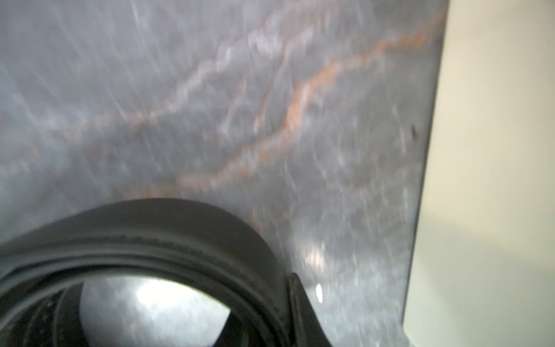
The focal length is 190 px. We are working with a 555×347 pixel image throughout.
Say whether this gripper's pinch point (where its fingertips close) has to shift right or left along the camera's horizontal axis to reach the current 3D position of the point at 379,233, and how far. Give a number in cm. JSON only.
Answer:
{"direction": "right", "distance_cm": 4.8}

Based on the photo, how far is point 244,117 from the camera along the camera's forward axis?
0.290ft

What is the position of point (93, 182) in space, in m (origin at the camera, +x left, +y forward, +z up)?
(0.083, 0.089, -0.003)

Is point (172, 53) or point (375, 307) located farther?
point (375, 307)

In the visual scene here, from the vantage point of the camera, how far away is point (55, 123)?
0.084 metres

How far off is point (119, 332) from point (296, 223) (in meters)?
0.110

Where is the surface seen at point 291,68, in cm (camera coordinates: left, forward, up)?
(-0.7, 7.9, 4.0)

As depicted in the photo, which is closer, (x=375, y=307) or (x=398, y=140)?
(x=398, y=140)

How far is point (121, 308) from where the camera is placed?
103mm

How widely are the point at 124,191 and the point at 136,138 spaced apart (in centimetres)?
2.3

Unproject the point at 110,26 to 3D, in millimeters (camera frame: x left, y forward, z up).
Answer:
(64, 76, 54)

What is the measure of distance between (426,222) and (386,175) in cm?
2.5

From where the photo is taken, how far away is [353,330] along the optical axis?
117 mm

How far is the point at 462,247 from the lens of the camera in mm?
79

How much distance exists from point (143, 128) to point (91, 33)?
0.124ft

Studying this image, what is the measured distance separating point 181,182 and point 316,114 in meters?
0.070

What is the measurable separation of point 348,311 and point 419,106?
0.349 feet

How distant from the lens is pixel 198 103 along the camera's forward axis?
0.087m

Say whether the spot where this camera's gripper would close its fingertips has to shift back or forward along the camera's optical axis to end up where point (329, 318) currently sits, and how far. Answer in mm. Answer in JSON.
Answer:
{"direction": "forward", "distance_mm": 26}

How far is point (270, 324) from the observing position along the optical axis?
64 mm

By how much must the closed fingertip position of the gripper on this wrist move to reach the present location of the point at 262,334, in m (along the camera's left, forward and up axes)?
(0.004, -0.034, 0.004)

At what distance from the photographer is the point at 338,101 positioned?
78mm

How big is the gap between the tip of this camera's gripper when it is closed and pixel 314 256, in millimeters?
26

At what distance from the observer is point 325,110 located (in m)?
0.080

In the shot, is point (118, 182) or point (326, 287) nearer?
point (118, 182)
